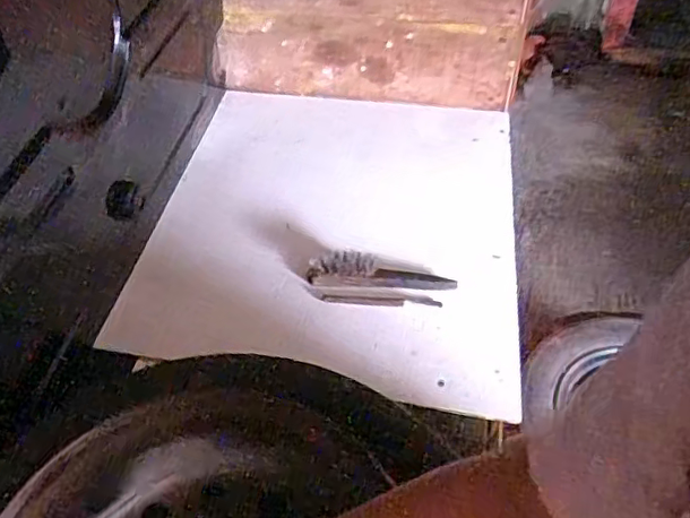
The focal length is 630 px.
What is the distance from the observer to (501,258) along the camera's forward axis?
95.7 cm

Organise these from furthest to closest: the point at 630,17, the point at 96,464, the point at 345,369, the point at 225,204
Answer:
the point at 630,17 → the point at 225,204 → the point at 345,369 → the point at 96,464

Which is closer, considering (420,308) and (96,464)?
(96,464)

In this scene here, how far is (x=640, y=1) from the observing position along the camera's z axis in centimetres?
224.7

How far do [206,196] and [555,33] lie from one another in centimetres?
173.2

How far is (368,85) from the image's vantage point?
1.196 m

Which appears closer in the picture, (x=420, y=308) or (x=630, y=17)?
(x=420, y=308)

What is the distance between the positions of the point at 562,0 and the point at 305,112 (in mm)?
1413

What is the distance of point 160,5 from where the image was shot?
1.104 m

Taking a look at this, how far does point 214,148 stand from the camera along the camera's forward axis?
3.644 ft

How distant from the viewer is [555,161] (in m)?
2.122

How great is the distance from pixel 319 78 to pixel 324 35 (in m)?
0.088

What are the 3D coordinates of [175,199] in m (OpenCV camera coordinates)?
(-0.287, -0.100, 1.038)

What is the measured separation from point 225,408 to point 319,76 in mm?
739

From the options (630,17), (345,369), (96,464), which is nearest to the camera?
(96,464)

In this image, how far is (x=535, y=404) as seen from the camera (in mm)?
1143

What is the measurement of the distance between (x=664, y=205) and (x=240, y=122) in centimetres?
138.2

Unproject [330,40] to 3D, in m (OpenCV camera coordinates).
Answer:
(-0.027, -0.404, 1.139)

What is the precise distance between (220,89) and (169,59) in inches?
4.56

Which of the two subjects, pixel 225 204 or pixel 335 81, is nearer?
pixel 225 204

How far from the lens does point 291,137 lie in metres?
1.140

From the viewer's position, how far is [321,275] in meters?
0.913

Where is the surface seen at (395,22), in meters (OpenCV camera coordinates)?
(0.086, -0.413, 1.082)
